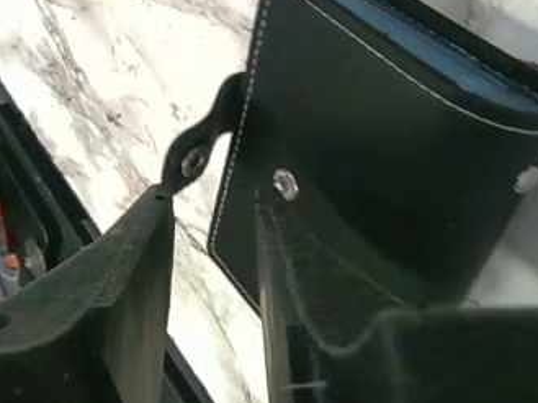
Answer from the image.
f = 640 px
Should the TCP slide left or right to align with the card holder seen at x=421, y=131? Right.
